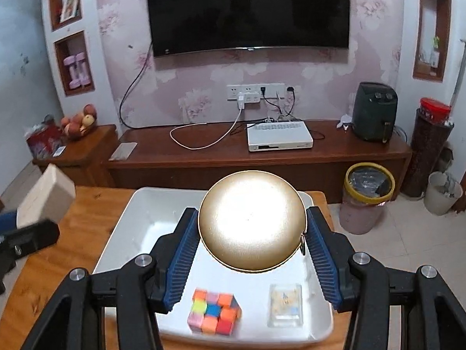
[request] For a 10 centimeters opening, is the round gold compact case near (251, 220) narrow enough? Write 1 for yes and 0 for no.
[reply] 1
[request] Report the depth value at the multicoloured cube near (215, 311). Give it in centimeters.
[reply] 23.5 centimeters
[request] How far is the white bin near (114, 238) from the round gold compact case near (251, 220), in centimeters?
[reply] 30.1 centimeters
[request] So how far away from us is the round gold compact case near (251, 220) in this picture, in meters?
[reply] 0.100 meters
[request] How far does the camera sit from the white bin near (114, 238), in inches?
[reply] 11.6 inches
